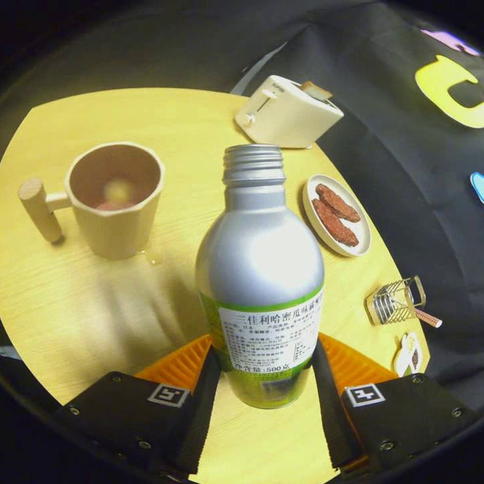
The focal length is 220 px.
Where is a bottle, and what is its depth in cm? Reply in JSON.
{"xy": [261, 269], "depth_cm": 8.0}
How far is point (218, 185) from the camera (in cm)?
32.9
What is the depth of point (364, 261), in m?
0.431
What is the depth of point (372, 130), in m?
0.523
